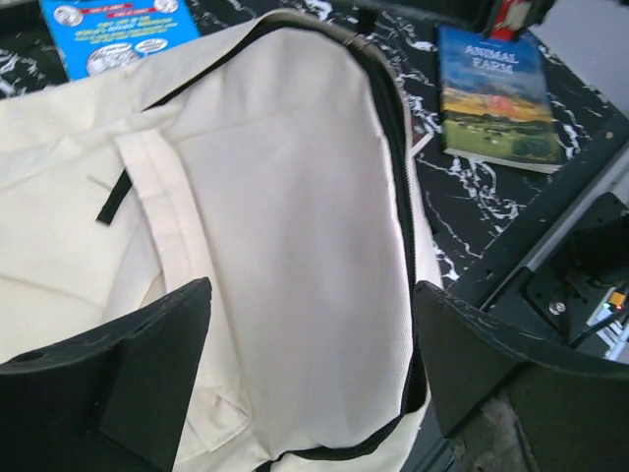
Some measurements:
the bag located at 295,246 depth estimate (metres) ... 0.237
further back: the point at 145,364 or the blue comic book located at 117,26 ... blue comic book located at 117,26
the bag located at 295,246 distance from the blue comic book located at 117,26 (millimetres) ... 308
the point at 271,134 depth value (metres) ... 0.253
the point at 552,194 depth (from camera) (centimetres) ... 46.6
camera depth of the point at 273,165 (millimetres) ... 251
